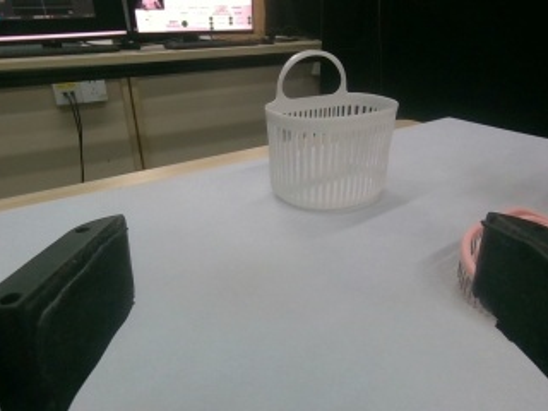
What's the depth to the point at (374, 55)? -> 4.3 ft
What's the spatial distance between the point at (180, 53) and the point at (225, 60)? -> 0.7 ft
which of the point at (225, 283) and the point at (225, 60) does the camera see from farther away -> the point at (225, 60)
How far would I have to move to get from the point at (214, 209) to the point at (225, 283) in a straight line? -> 0.4 ft
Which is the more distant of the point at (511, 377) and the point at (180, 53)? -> the point at (180, 53)
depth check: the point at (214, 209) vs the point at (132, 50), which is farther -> the point at (132, 50)
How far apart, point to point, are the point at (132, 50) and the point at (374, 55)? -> 3.0 ft
